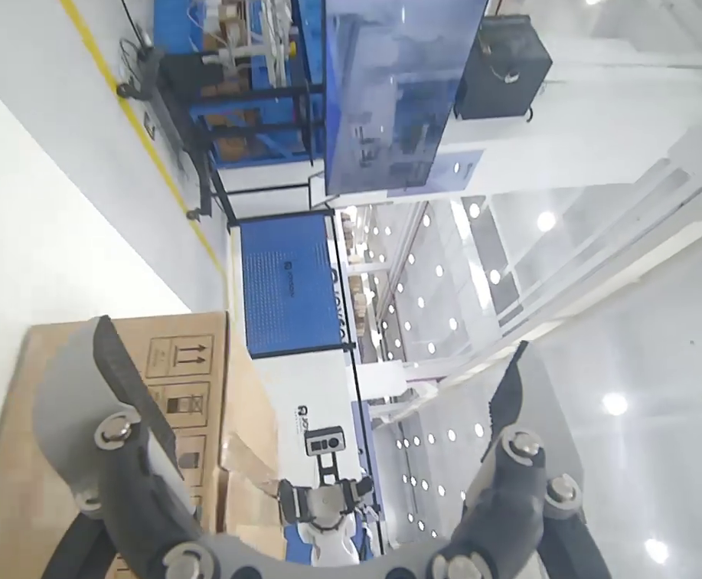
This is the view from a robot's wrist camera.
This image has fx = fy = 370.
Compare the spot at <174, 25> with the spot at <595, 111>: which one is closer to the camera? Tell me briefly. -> Going with the spot at <174, 25>.
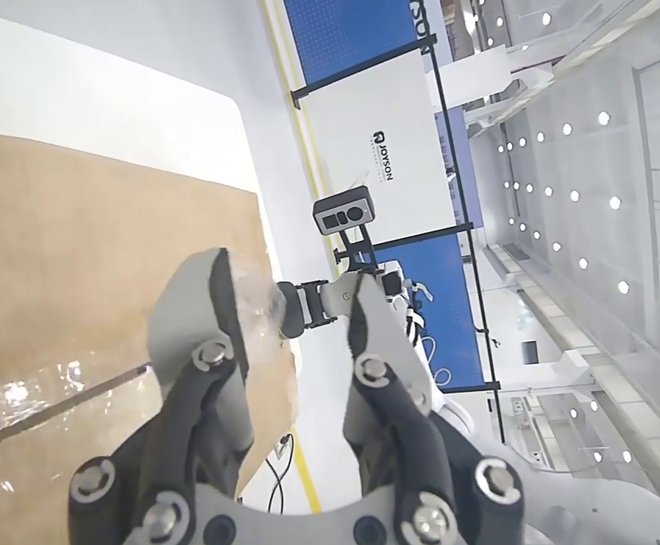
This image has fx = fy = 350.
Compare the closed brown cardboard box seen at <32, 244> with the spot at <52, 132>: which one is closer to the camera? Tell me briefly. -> Going with the closed brown cardboard box seen at <32, 244>.
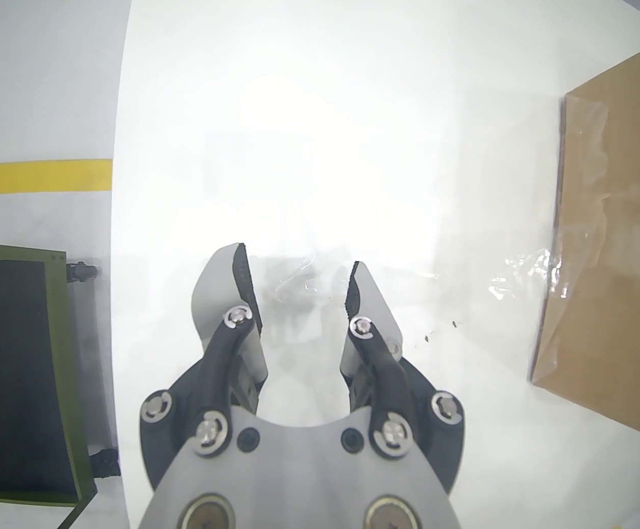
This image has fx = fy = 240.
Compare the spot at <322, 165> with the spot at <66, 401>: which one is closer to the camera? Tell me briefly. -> Going with the spot at <322, 165>.
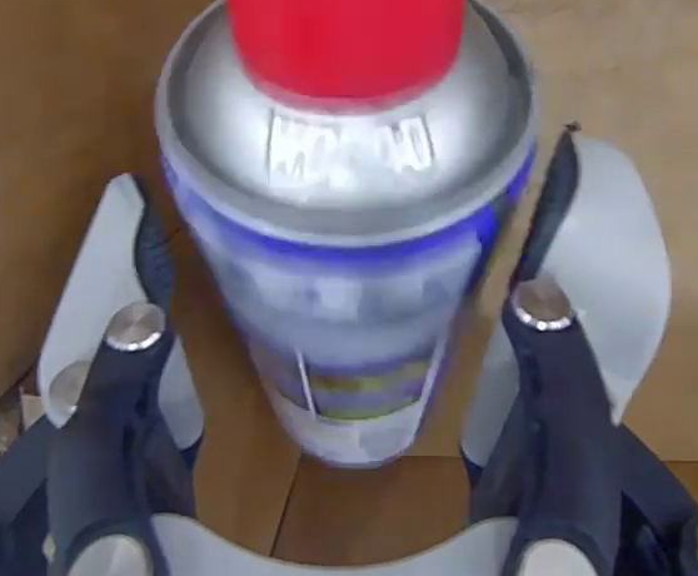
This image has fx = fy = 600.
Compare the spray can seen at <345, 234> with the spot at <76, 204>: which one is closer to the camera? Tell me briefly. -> Going with the spray can seen at <345, 234>.
